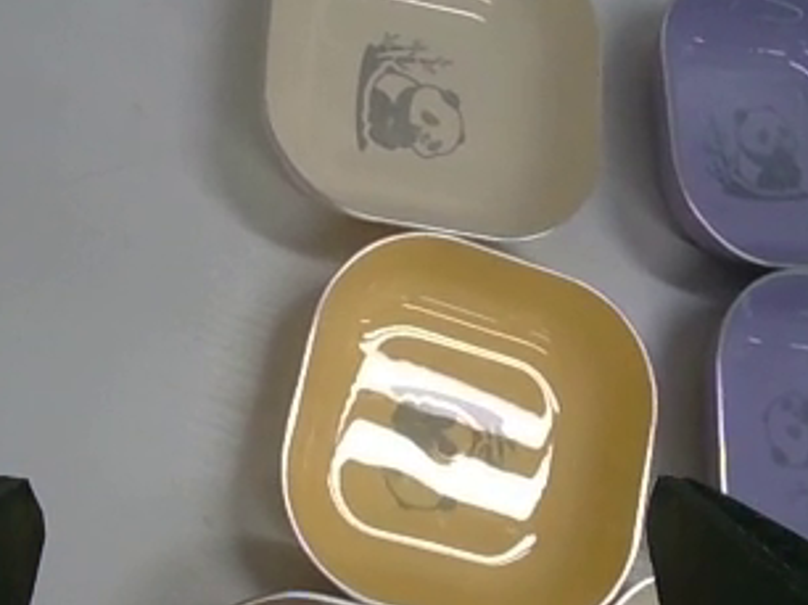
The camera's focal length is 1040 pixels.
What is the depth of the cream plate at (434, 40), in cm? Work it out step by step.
Real size ≈ 14.3 cm
Edge pixels: (270, 40), (601, 91)
Size in the image = √((601 - 270)² + (91 - 40)²) = 335 px
Distance = focal length · real size / size in the image = 1040 · 14.3 / 335 = 44.4 cm
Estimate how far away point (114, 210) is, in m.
0.393
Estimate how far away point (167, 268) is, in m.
0.395
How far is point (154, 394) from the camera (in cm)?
38.4
